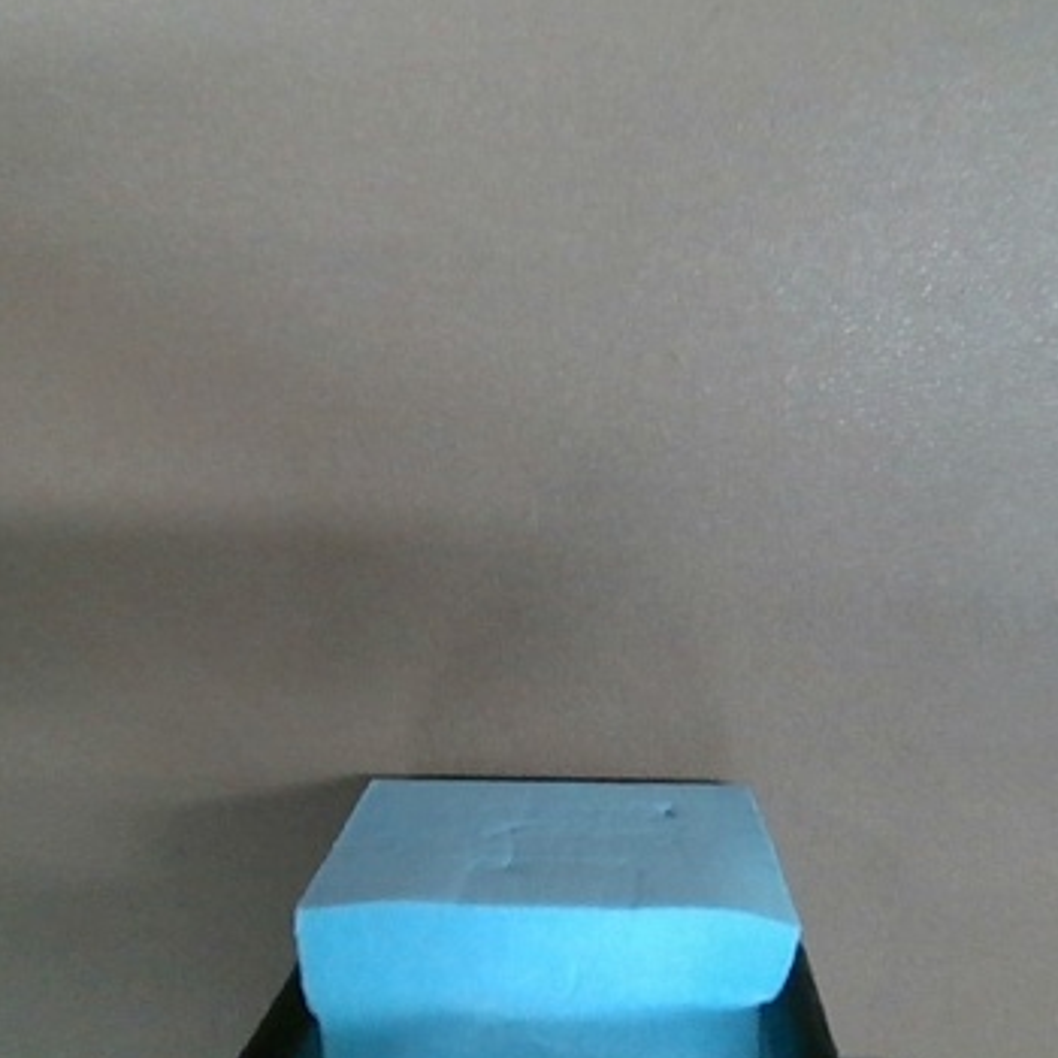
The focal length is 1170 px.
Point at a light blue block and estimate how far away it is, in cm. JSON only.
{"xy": [539, 962], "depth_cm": 13.2}
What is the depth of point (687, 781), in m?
0.197
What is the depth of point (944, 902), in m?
0.201
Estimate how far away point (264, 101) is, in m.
0.184
